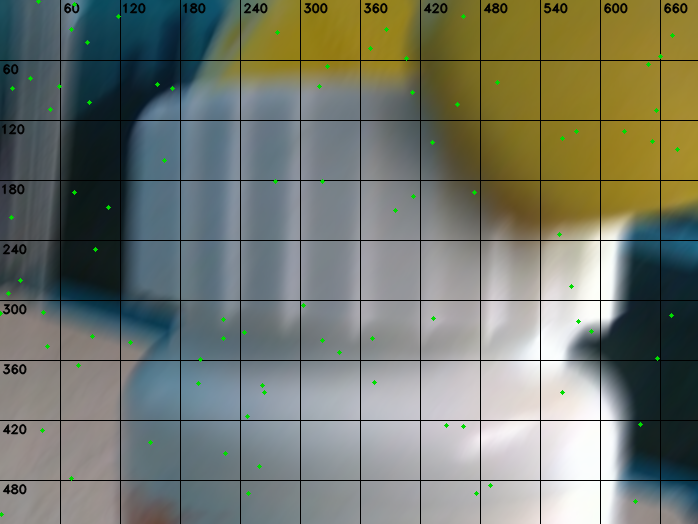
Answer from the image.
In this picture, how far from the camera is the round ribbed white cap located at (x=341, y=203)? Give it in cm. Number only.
4.4

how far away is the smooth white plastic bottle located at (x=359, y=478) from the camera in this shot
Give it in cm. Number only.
4.4

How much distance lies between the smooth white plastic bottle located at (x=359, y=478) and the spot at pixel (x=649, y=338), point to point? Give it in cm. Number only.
65.0

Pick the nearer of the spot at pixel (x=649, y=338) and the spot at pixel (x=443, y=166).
spot at pixel (x=443, y=166)

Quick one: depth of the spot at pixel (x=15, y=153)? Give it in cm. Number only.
67.8

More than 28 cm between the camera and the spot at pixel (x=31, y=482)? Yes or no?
yes

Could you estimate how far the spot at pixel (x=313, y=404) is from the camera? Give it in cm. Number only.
4.5

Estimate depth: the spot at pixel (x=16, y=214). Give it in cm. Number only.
69.7

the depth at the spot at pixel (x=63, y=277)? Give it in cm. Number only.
74.2

